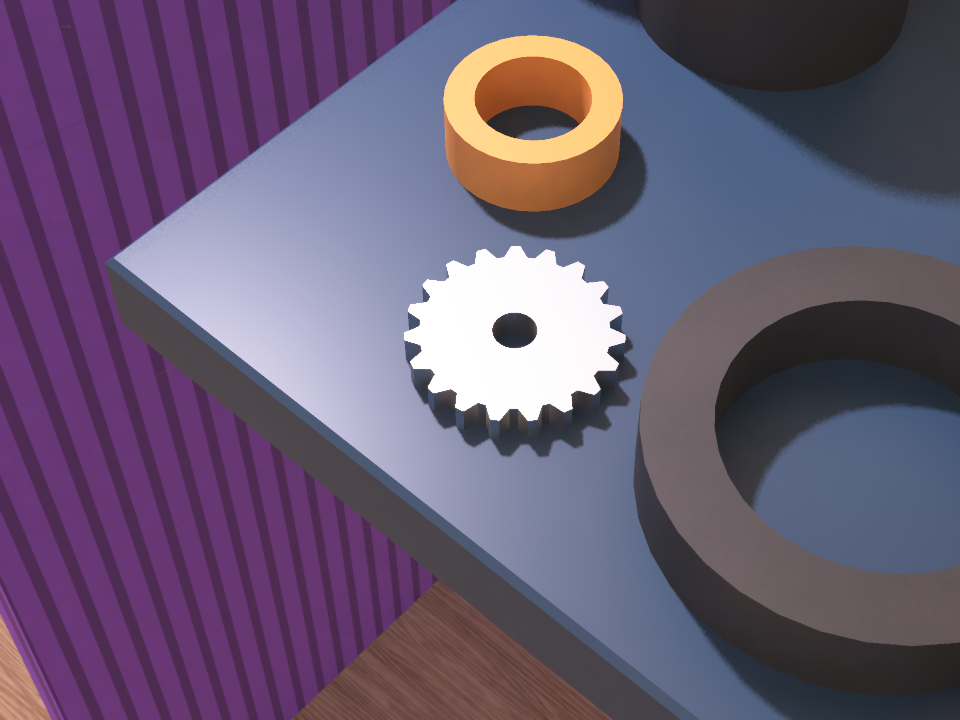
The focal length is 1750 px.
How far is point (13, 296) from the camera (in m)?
0.713
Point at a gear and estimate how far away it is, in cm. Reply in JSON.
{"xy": [514, 376], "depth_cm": 43.2}
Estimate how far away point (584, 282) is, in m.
0.449
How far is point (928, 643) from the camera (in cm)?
36.9
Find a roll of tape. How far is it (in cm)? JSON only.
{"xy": [536, 84], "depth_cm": 49.2}
